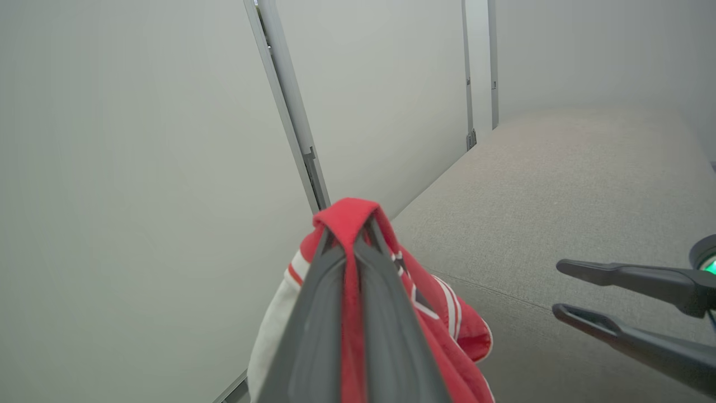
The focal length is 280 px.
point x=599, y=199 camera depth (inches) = 18.3
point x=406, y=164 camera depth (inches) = 43.5
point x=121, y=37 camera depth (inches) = 16.5
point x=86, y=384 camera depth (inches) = 16.9
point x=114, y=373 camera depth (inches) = 18.1
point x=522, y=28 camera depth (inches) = 43.2
